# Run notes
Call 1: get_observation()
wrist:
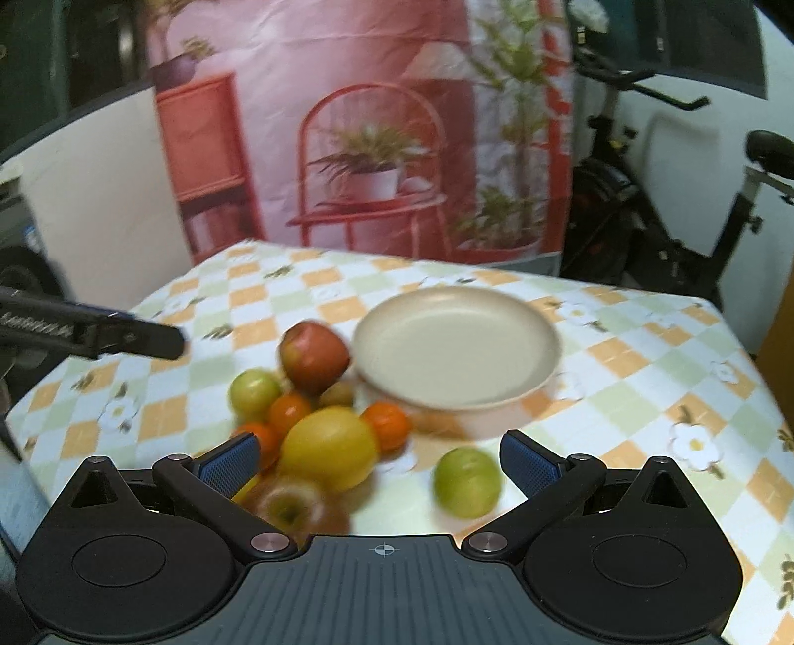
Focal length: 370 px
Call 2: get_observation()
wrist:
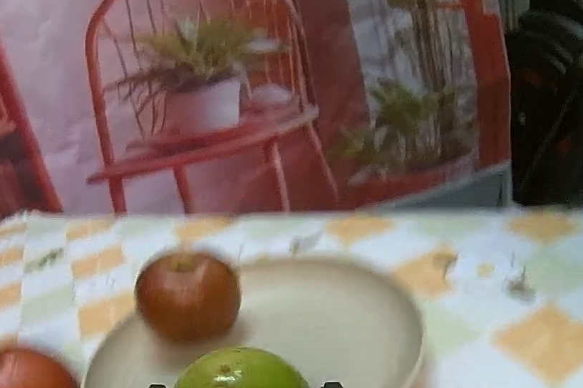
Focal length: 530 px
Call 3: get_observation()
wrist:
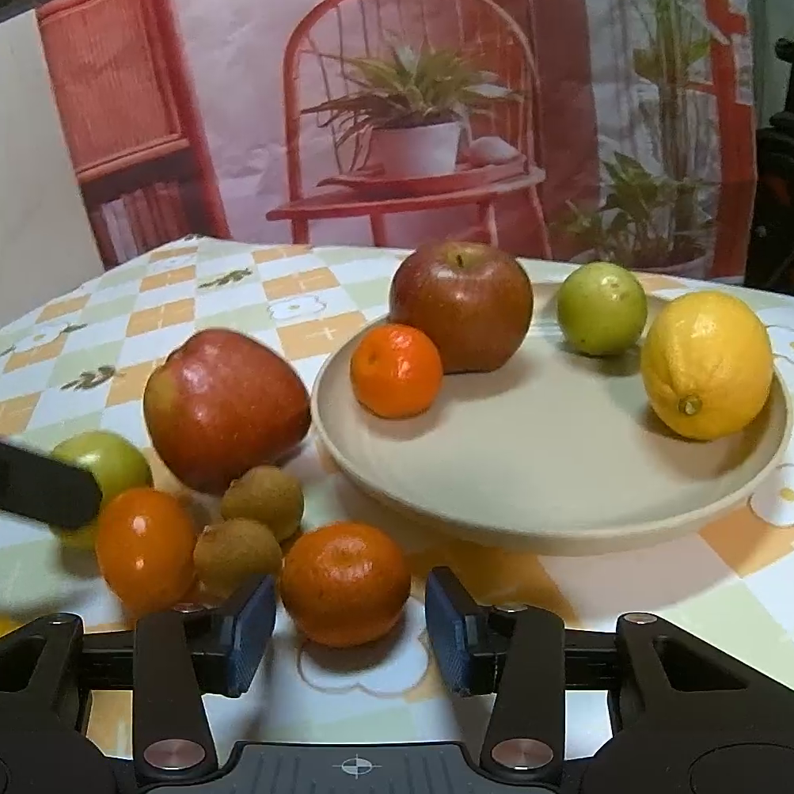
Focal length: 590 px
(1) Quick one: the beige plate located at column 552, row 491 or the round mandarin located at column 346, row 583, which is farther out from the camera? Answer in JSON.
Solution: {"estimate": "beige plate"}
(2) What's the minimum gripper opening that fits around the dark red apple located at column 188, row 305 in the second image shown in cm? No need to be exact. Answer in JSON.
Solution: {"estimate_cm": 7}
